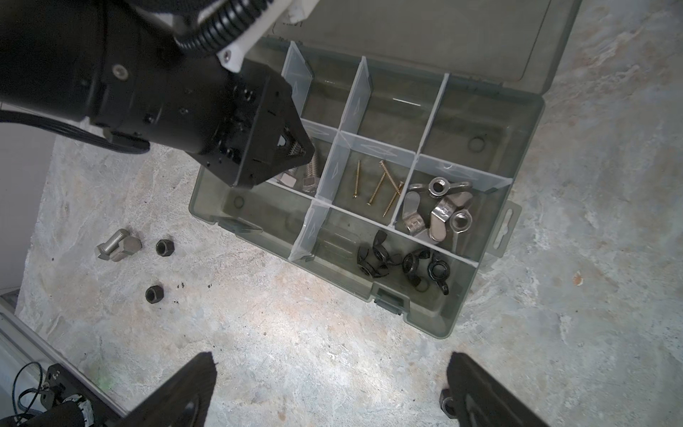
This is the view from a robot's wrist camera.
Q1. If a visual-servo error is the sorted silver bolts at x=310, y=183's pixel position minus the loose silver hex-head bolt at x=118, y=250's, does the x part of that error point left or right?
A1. Right

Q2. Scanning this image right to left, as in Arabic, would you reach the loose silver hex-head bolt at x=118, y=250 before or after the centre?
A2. After

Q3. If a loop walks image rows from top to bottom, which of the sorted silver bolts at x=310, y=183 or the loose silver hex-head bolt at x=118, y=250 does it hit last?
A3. The loose silver hex-head bolt

